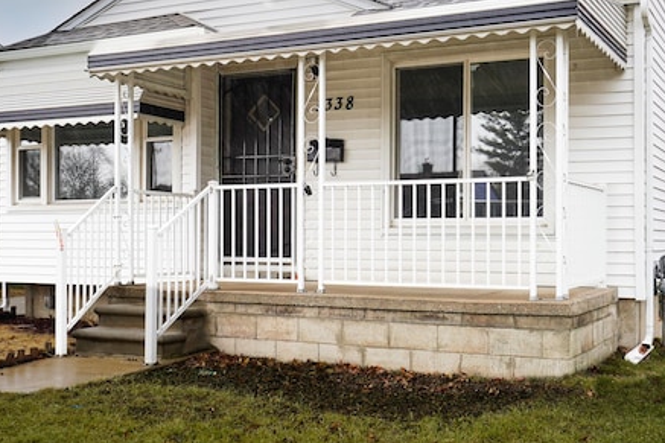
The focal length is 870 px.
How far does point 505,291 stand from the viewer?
756cm

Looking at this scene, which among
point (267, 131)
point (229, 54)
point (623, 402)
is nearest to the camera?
point (623, 402)

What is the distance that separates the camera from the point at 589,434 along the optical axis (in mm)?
4876

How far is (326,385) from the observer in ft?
20.6

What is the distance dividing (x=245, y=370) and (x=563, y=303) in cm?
249

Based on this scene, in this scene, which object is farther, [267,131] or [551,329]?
[267,131]

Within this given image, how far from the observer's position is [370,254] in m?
7.83

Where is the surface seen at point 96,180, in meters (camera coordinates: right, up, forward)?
(-2.80, 0.49, 10.37)

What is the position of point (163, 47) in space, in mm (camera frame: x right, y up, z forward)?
(-1487, 1526, 7716)

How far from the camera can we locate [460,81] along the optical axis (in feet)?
27.2

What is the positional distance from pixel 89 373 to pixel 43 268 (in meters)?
4.17

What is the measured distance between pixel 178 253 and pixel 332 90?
7.49 ft

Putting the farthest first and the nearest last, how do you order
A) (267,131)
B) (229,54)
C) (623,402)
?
1. (267,131)
2. (229,54)
3. (623,402)

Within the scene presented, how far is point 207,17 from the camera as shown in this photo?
32.9 ft

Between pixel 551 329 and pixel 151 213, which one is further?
pixel 151 213

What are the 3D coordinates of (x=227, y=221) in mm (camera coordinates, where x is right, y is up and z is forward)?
(-1128, -1, 9376)

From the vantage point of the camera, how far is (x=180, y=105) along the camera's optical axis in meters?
9.26

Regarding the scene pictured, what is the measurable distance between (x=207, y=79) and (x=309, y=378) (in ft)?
13.5

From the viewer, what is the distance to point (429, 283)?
6.81 meters

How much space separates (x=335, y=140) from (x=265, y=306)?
213 centimetres

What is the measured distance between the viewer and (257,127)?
9.41 metres

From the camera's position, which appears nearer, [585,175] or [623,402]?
[623,402]

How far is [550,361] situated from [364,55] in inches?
145
